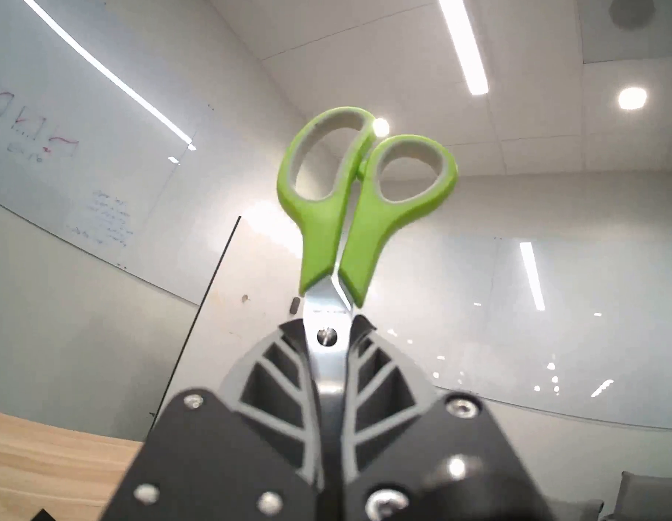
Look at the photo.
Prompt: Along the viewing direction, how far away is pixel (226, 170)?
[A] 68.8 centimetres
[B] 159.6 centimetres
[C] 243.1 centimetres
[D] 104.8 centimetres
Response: [C] 243.1 centimetres

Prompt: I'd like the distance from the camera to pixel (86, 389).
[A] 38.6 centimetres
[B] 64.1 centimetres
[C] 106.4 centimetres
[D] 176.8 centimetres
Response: [D] 176.8 centimetres

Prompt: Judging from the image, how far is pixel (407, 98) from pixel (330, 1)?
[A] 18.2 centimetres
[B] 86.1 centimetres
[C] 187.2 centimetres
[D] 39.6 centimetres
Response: [B] 86.1 centimetres

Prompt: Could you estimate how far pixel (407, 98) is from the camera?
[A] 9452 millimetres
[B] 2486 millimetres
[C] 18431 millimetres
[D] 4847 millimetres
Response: [B] 2486 millimetres

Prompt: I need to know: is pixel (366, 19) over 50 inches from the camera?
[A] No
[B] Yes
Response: [B] Yes

